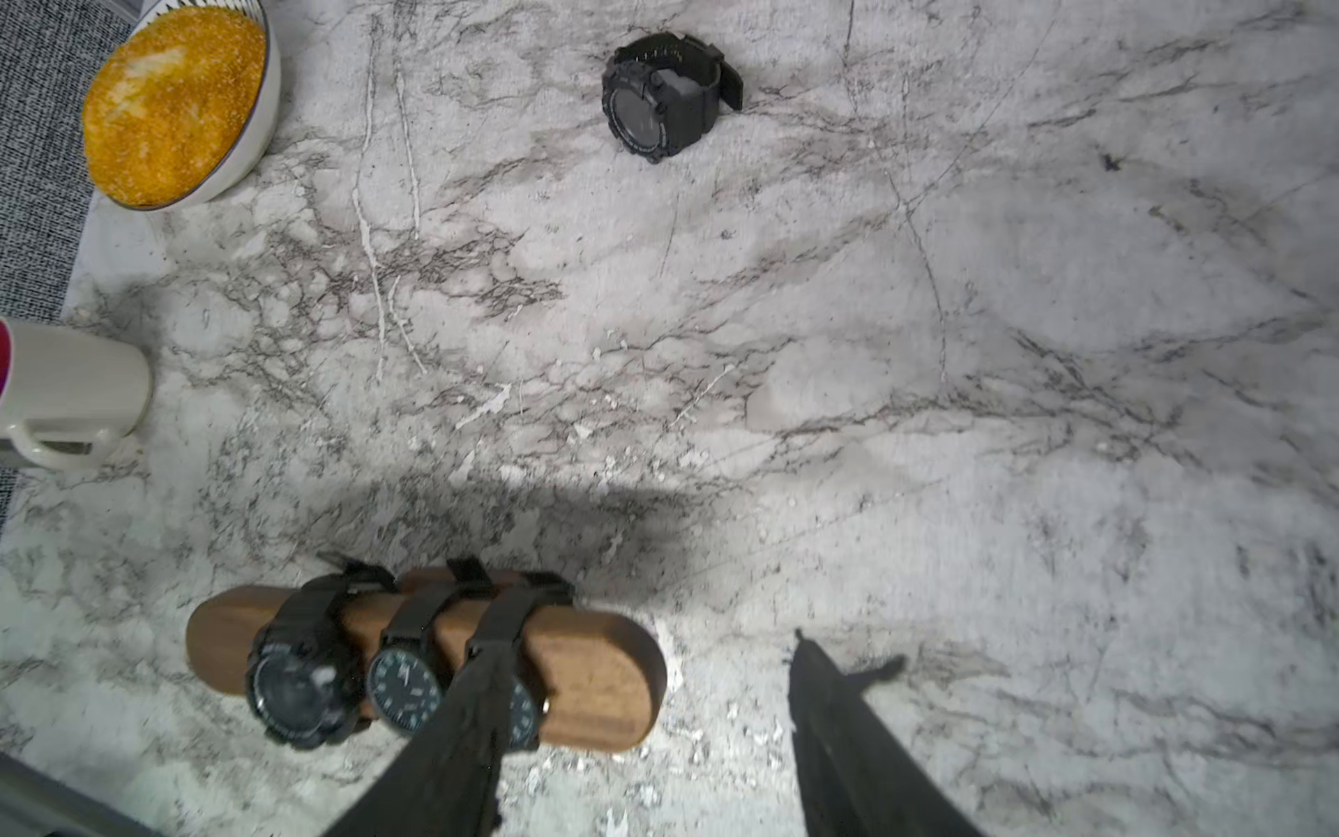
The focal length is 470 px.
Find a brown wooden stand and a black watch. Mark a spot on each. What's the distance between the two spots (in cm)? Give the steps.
Brown wooden stand: at (597, 658), depth ≈ 18.9 cm
Black watch: at (671, 79), depth ≈ 28.5 cm
Difference across the image ≈ 28.2 cm
Depth difference = 28.5 - 18.9 = 9.6 cm
Straight-line distance = sqrt(difference across the image^2 + depth difference^2) = sqrt(28.2^2 + 9.6^2) = 29.8 cm
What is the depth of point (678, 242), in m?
0.301
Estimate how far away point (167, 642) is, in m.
0.366
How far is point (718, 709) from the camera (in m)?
0.254
